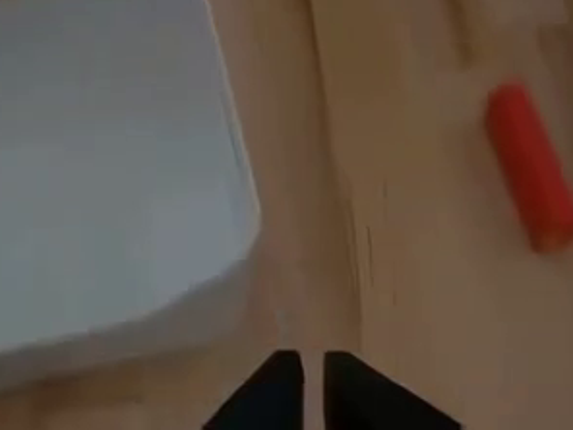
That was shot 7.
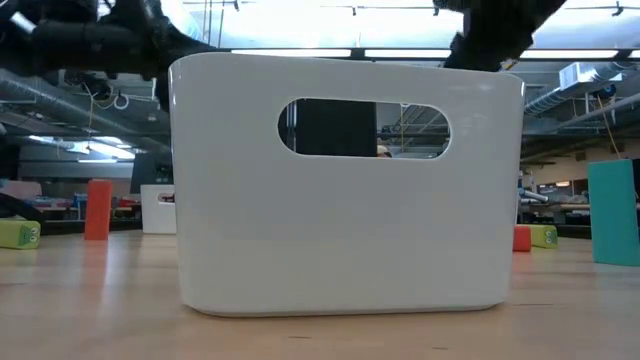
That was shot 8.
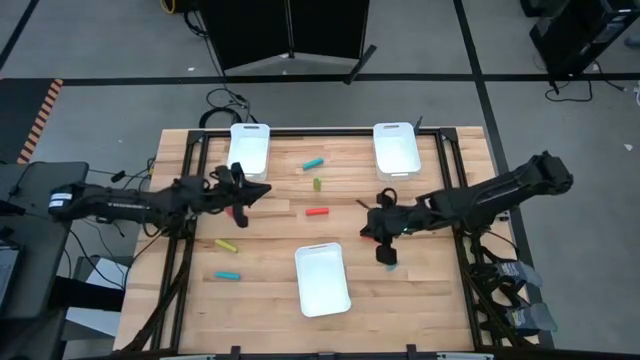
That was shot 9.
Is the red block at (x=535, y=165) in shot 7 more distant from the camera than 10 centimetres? Yes
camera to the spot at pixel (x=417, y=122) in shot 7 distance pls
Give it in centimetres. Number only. 31.2
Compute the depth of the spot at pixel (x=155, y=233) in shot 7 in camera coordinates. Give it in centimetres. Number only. 28.3
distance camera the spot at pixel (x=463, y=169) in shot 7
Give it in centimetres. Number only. 29.9
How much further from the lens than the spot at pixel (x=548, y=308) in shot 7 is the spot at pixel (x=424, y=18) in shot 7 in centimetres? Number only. 7.6
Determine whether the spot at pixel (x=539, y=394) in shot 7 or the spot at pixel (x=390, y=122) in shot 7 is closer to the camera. spot at pixel (x=539, y=394) in shot 7
